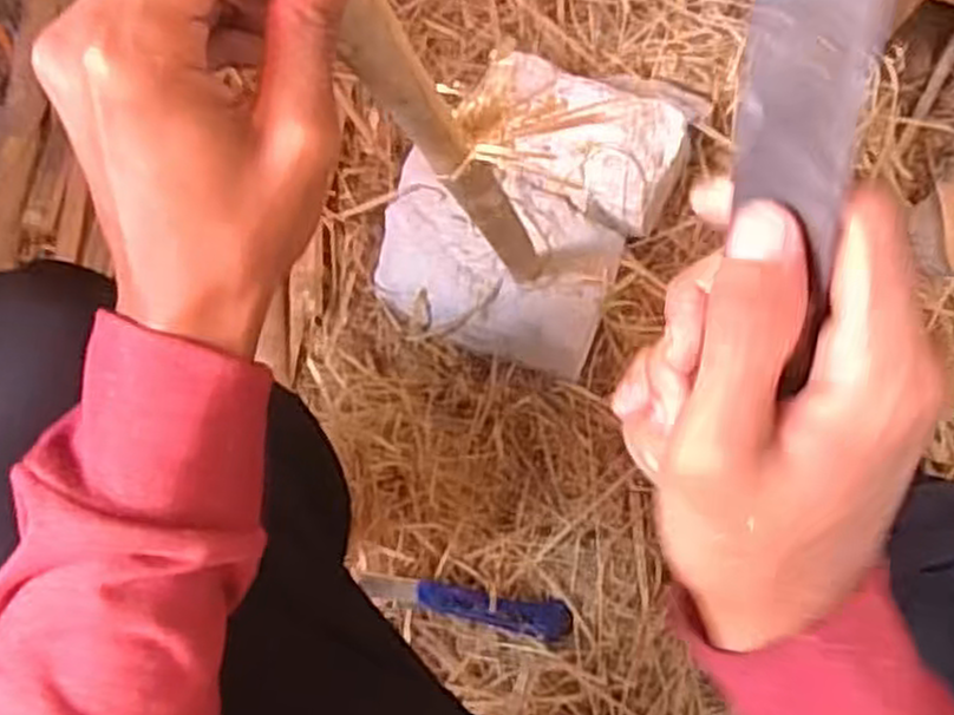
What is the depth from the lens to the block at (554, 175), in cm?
79.6
